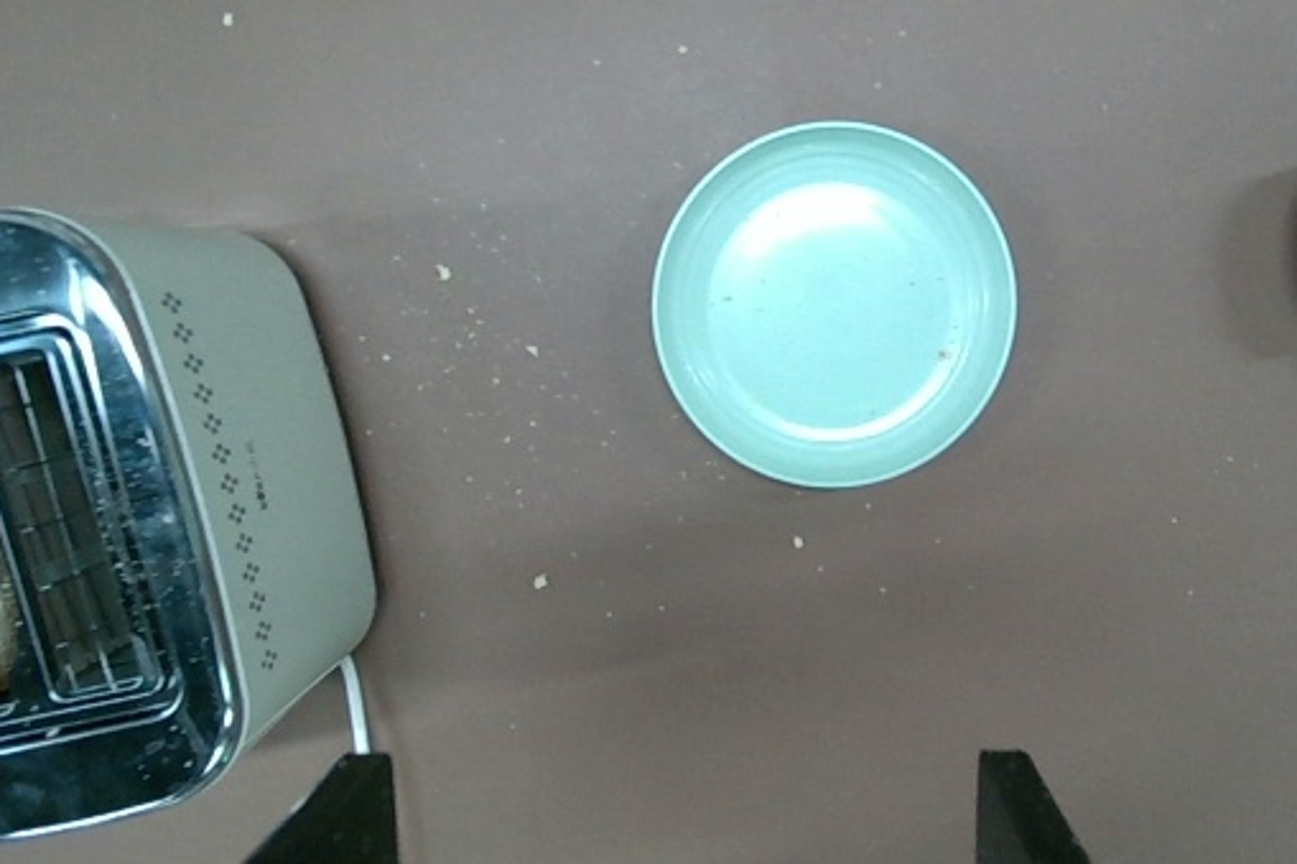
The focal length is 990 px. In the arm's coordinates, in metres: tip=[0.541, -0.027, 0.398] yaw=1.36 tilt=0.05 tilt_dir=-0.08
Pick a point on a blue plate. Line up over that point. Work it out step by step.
Blue plate: pixel (837, 273)
Going straight down, the gripper lands at: (729, 409)
Error right in the picture ~ 0.063 m
Error up in the picture ~ 0.075 m
Picture right, in the arm's axes = (cos(yaw), sin(yaw)) = (cos(1.36), sin(1.36)) = (0.209, 0.978)
Picture up, in the arm's axes = (-sin(yaw), cos(yaw)) = (-0.978, 0.209)
Move = error right * picture right + error up * picture up = 0.063 * (0.209, 0.978) + 0.075 * (-0.978, 0.209) = (-0.060, 0.077) m
Goal = tip + move = (0.541, -0.027) + (-0.060, 0.077) = (0.481, 0.050) m
Distance to move = sqrt((-0.060)**2 + 0.077**2) = 0.098 m
Already lined up (within 0.02 m)? 0.098 >= 0.02, so no
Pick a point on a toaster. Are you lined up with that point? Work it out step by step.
Toaster: pixel (136, 401)
Going straight down, the gripper lands at: (729, 409)
Error right in the picture ~ -0.226 m
Error up in the picture ~ 0.035 m
Picture right, in the arm's axes = (cos(yaw), sin(yaw)) = (cos(1.36), sin(1.36)) = (0.209, 0.978)
Picture up, in the arm's axes = (-sin(yaw), cos(yaw)) = (-0.978, 0.209)
Move = error right * picture right + error up * picture up = -0.226 * (0.209, 0.978) + 0.035 * (-0.978, 0.209) = (-0.081, -0.214) m
Goal = tip + move = (0.541, -0.027) + (-0.081, -0.214) = (0.460, -0.241) m
Distance to move = sqrt((-0.081)**2 + (-0.214)**2) = 0.229 m
Lined up (within 0.02 m)? 0.229 >= 0.02, so no
